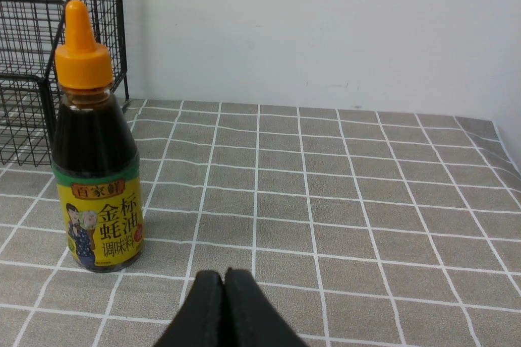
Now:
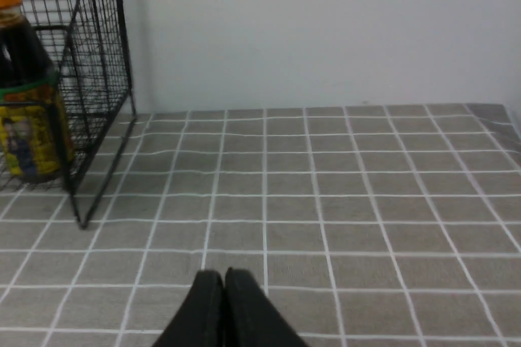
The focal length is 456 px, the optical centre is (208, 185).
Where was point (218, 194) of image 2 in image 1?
[209, 187]
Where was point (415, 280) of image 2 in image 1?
[401, 288]
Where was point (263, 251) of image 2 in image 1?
[251, 247]
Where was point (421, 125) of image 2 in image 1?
[412, 135]
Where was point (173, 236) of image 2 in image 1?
[162, 225]
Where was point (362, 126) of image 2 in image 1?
[355, 131]
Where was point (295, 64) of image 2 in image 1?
[295, 64]
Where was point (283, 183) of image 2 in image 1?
[274, 180]
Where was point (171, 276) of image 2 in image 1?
[159, 266]
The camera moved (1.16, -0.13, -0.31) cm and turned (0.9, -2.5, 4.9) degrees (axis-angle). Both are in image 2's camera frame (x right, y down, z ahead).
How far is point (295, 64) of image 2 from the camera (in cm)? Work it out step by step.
Same point in image 1: (295, 64)
Lens distortion: small
With the camera's turn undone = (295, 64) rotated by (-0.9, 2.5, -4.9) degrees = (305, 63)
Disparity in x = 305 - 295 = 10 px
Pixels from centre = 305 - 208 = 97 px
Depth = (focal length × move right - pixels from centre × move ahead) / disparity = (456 × 1.16 - 97 × (-0.31)) / 10 = (528.96 - (-30.07)) / 10 = 559.03 / 10 = 55.9 cm
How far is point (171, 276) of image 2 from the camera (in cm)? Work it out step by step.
Same point in image 1: (159, 266)
Lens distortion: small
With the camera's turn undone = (159, 266) rotated by (-0.9, 2.5, -4.9) degrees = (186, 276)
Disparity in x = 186 - 171 = 15 px
Pixels from centre = 186 - 208 = -22 px
Depth = (focal length × move right - pixels from centre × move ahead) / disparity = (456 × 1.16 - (-22) × (-0.31)) / 15 = (528.96 - 6.82) / 15 = 522.14 / 15 = 34.8 cm
